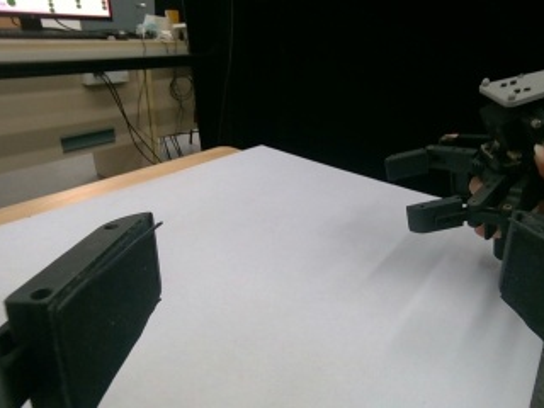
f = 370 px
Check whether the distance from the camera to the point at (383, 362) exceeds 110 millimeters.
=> Yes.
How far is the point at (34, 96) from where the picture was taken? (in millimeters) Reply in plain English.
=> The point at (34, 96) appears at a camera distance of 1313 millimeters.
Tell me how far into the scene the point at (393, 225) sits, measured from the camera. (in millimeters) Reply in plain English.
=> The camera is separated from the point at (393, 225) by 445 millimeters.
